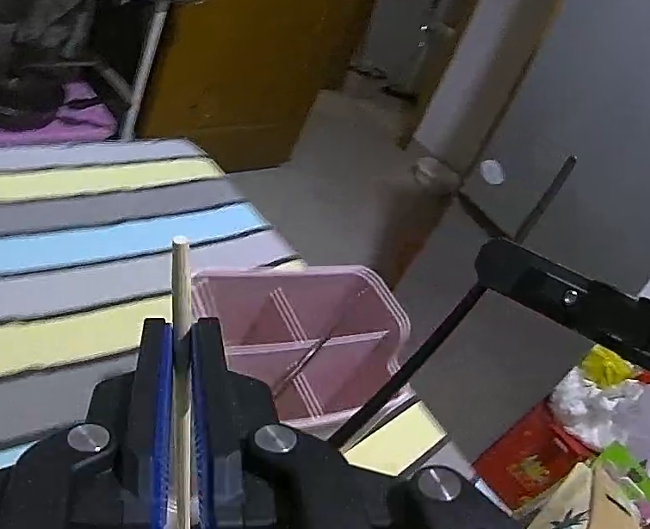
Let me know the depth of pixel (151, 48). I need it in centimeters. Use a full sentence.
Pixel (151, 48) is at a depth of 129 centimeters.

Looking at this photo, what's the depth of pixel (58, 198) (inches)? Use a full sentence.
The camera is separated from pixel (58, 198) by 20 inches.

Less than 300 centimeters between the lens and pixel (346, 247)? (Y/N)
Y.

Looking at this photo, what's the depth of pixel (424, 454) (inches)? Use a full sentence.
Measured from the camera, pixel (424, 454) is 18 inches away.

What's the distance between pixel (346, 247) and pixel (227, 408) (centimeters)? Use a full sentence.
distance from pixel (346, 247) to pixel (227, 408) is roughly 198 centimeters

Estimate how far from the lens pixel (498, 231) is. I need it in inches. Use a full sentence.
The camera is separated from pixel (498, 231) by 47 inches.

